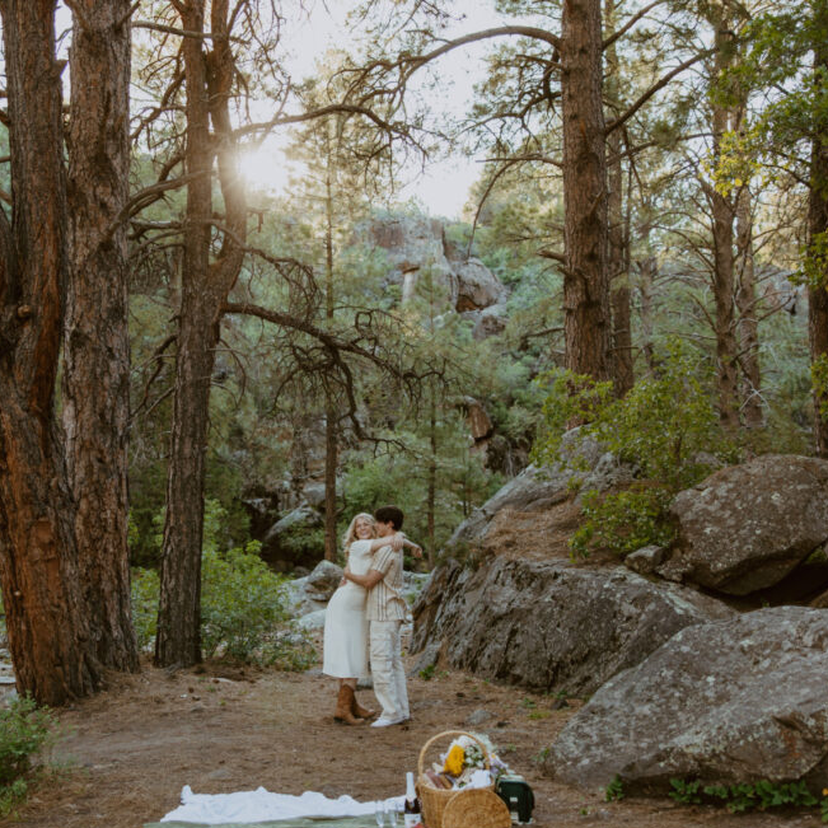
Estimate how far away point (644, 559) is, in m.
7.699
